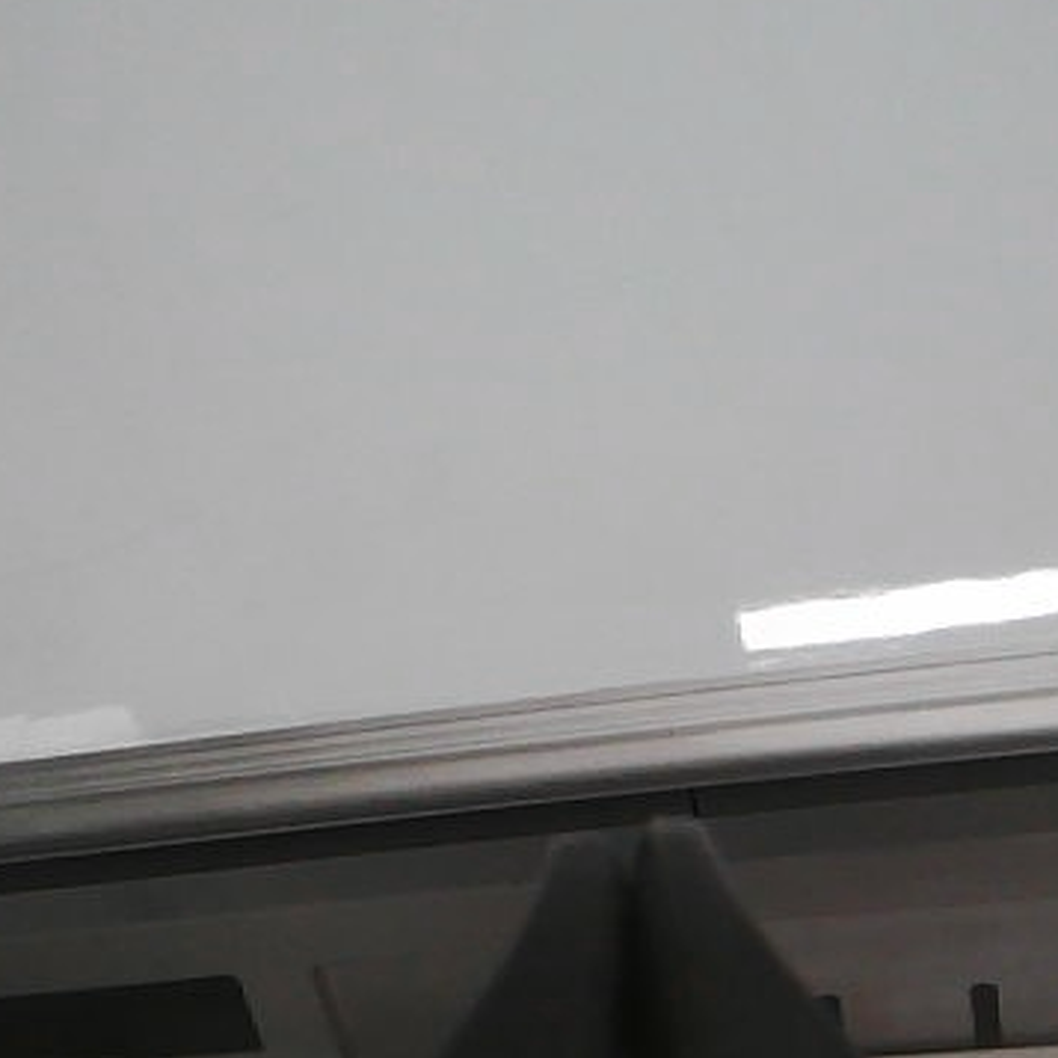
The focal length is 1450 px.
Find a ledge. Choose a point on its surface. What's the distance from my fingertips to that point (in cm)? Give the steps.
Where the fingertips would meet: pixel (643, 935), depth: about 11.7 cm
Ledge: pixel (626, 736), depth: about 29.6 cm
Ahead = object depth - fingertip depth = 29.6 - 11.7 = 17.9 cm
Right of the fingertips: about -0.2 cm
Down from the fingertips: about 0.8 cm
Distance = sqrt(ahead^2 + right^2 + down^2) = sqrt(17.9^2 + (-0.2)^2 + 0.8^2) = 17.9 cm
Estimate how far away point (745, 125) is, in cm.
30.3
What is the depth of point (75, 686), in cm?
32.2
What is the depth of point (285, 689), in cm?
31.3
